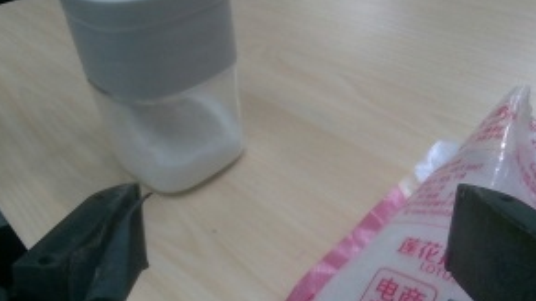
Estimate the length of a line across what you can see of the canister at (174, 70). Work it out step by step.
Physical size ≈ 7.5 cm
Endpoints: (87, 78), (233, 65)
Size in the image = √((233 − 87)² + (78 − 65)²) = 147 px
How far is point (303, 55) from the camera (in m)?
0.366
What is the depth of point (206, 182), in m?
0.251
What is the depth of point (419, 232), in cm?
15.4
